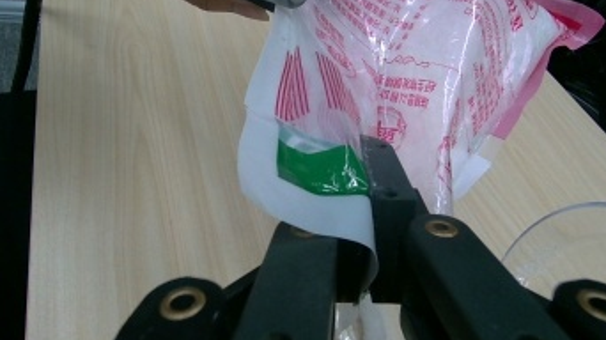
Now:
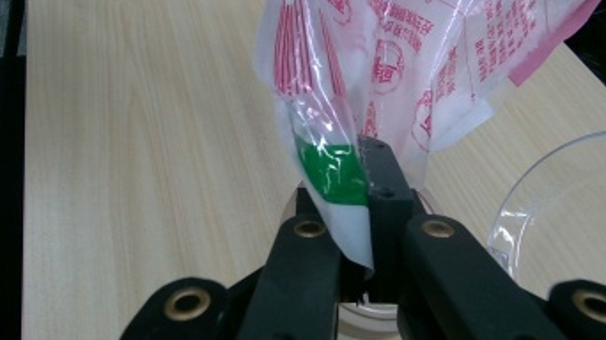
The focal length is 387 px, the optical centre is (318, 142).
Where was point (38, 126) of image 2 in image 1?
[45, 169]
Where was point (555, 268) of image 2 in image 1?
hidden
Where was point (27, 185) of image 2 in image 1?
[33, 229]
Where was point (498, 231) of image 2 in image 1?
hidden
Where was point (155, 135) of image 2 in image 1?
[159, 178]
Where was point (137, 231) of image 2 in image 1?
[140, 276]
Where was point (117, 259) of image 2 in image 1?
[120, 306]
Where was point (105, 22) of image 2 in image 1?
[113, 63]
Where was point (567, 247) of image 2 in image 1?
hidden
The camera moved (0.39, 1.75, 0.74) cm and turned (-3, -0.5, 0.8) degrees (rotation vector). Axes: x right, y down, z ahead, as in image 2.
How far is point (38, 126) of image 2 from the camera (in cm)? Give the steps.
Match in image 1: (45, 169)
Lens distortion: small
Corrected for the turn = (45, 169) rotated by (3, 0.5, -0.8) degrees = (51, 152)
Shift in y = 152 - 126 = 26 px
Pixels from centre = 152 - 142 = 10 px
Depth = (focal length × move down - pixels from centre × move ahead) / shift = (387 × 1.75 - 10 × 0.74) / 26 = (677.25 - 7.4) / 26 = 669.85 / 26 = 25.8 cm
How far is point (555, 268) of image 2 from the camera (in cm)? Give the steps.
Match in image 1: hidden, so can't triangulate
Depth by eye ≈ 29.8 cm
